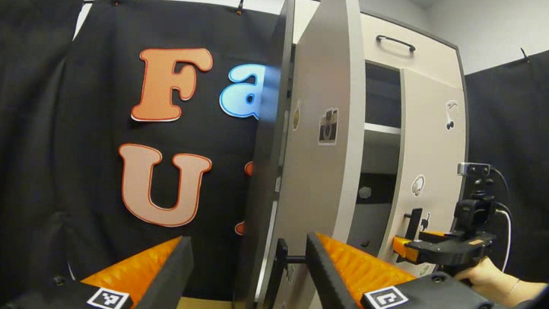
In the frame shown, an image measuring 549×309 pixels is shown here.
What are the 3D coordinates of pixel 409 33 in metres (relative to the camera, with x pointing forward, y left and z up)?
(0.463, -0.346, 0.321)

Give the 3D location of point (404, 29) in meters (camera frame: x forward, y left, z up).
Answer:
(0.460, -0.334, 0.330)

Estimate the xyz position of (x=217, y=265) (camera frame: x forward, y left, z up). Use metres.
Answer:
(0.734, 0.181, -0.436)

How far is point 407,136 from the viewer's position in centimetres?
44.5

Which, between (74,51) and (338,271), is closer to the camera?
(338,271)

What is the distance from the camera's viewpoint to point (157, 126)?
67.5 cm

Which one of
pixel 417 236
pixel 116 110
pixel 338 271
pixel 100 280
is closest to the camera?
pixel 100 280

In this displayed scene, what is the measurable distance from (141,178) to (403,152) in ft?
2.34

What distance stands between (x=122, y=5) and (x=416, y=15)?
195.2cm

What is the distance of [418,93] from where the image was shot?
45.1cm

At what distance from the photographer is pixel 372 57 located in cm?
44.6

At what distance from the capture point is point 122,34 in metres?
0.63

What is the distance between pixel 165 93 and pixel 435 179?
0.79 m

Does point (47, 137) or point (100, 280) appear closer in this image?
point (100, 280)

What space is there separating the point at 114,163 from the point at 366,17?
850 millimetres

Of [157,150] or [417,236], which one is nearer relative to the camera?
[417,236]

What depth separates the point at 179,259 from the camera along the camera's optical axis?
120mm

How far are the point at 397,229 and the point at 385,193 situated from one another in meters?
0.37

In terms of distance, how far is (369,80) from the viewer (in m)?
0.57

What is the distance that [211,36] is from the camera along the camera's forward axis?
0.70 m

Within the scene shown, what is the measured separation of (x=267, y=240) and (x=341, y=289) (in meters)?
0.34

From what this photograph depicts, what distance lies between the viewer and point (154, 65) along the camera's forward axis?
664 millimetres

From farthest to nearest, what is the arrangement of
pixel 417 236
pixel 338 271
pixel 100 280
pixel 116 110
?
pixel 116 110 → pixel 417 236 → pixel 338 271 → pixel 100 280
